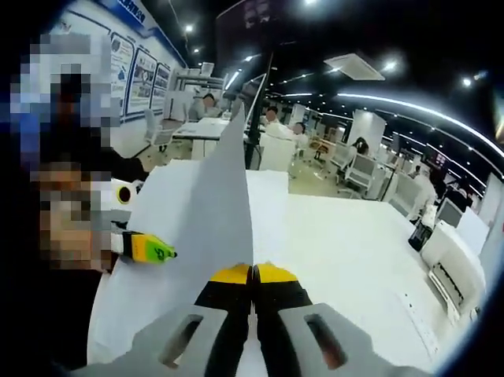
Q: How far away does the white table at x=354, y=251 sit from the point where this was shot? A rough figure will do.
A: 344 millimetres
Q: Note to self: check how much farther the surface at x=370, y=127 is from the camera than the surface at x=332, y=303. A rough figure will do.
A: 3813 millimetres
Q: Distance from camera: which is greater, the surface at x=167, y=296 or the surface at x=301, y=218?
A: the surface at x=301, y=218
